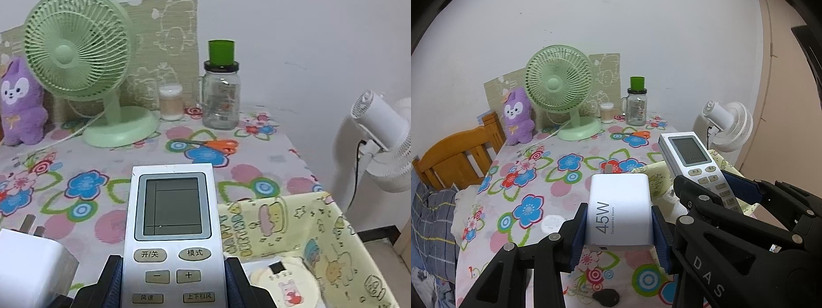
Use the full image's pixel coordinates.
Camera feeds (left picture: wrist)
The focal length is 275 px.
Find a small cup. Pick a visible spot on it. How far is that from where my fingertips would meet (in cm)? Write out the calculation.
Where the fingertips would meet: at (175, 270), depth ≈ 12.9 cm
Small cup: at (171, 101), depth ≈ 58.6 cm
Ahead = object depth - fingertip depth = 58.6 - 12.9 = 45.7 cm
Right of the fingertips ≈ -0.6 cm
Down from the fingertips ≈ -24.4 cm
Straight-line distance = √(ahead² + right² + down²) = √(45.7² + (-0.6)² + (-24.4)²) = 51.8 cm
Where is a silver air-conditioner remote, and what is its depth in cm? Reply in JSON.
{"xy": [171, 282], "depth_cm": 10.6}
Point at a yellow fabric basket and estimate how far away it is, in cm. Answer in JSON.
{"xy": [349, 246], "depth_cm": 20.7}
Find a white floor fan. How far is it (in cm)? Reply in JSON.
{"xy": [394, 139], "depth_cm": 51.8}
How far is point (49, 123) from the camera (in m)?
0.672
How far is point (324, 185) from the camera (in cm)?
85.9
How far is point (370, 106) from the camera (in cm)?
50.2
